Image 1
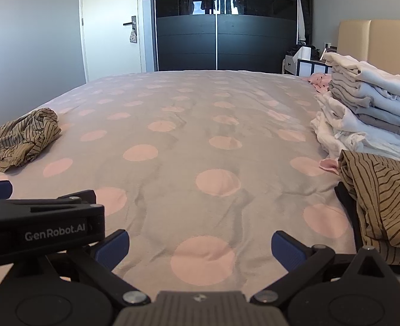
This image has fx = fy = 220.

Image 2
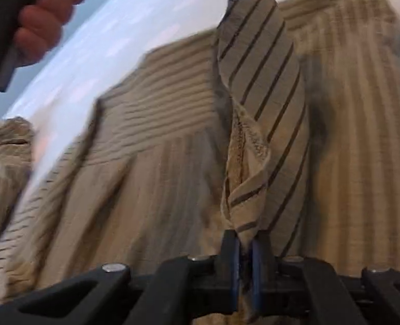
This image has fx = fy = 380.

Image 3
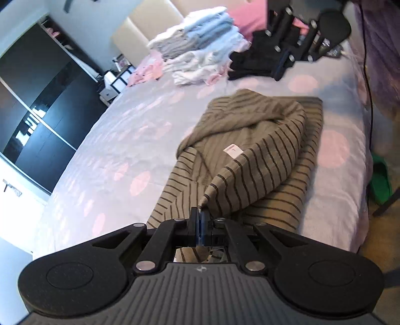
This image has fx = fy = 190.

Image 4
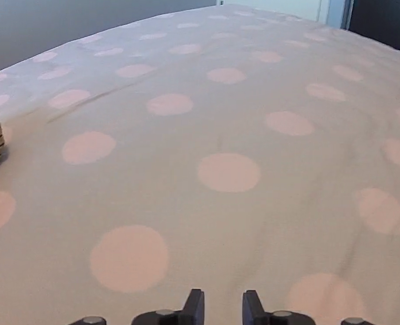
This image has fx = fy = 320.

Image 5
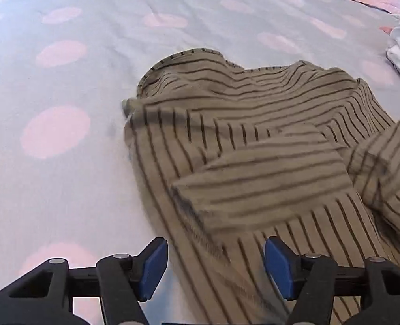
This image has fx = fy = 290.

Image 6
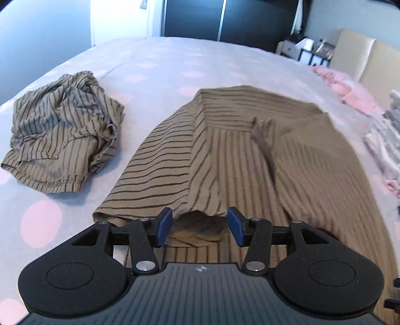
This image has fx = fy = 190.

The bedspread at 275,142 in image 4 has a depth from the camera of 0.4 m.
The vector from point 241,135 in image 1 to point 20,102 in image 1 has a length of 2.1 m.
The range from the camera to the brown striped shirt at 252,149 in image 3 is 0.2 m.
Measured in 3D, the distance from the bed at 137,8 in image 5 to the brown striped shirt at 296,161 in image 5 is 0.4 m.
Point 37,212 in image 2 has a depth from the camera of 0.4 m.
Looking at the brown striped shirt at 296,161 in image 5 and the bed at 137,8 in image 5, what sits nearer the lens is the brown striped shirt.
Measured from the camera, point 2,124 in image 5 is 0.3 m away.
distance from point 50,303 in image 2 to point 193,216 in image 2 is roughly 0.2 m
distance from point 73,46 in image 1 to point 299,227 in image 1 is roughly 2.9 m
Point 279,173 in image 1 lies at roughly 0.4 m from the camera.
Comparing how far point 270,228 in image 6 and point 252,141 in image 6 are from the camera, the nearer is point 270,228 in image 6.
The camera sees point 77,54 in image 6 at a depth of 1.5 m.
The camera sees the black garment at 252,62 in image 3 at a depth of 0.4 m.
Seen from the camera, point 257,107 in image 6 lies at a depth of 0.4 m.
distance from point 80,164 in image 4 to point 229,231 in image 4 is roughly 0.2 m
